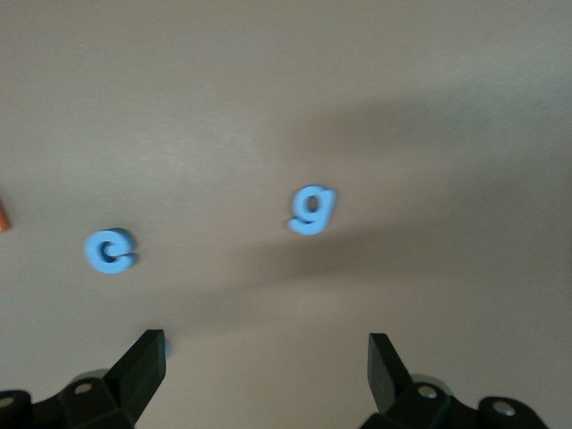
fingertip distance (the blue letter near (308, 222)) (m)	0.09
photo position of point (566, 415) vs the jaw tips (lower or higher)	lower
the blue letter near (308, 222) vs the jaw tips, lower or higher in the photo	higher
